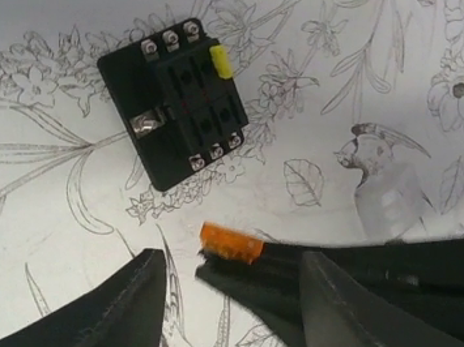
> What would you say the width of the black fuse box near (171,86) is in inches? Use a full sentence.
To grasp the black fuse box near (171,86), the gripper must open about 3 in.
